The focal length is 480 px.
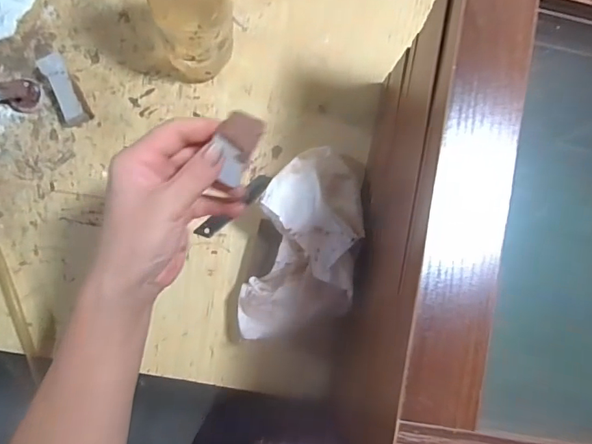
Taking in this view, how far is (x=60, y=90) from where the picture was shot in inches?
19.56

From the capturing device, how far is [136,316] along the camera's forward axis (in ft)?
1.126

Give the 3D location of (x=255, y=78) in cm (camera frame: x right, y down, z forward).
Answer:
(-4.4, -15.7, 54.2)

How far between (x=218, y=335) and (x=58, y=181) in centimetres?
23.4

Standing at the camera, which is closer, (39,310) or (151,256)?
(151,256)

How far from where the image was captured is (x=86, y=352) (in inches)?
13.04

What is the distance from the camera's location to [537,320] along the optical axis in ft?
2.408

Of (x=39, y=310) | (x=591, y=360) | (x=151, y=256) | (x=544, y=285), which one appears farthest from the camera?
(x=544, y=285)

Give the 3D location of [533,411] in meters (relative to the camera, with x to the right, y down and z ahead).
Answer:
(0.362, 0.289, 0.712)

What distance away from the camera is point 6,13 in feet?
1.704

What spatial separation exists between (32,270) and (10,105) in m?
0.174

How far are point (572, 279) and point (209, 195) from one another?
0.587 m

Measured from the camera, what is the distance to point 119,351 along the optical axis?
339 millimetres

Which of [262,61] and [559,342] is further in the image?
[559,342]

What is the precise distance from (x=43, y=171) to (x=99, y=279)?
24.7 centimetres

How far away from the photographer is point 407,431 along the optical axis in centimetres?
25.5

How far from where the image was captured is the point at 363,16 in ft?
1.796

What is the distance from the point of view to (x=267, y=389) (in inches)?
19.42

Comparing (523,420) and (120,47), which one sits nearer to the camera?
(120,47)

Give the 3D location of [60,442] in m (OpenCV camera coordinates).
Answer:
(-0.162, 0.152, 0.327)

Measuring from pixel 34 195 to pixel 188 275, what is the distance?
0.179m

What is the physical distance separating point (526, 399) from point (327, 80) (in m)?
0.568

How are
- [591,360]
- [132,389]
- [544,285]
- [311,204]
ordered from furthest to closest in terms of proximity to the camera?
[544,285] → [591,360] → [311,204] → [132,389]
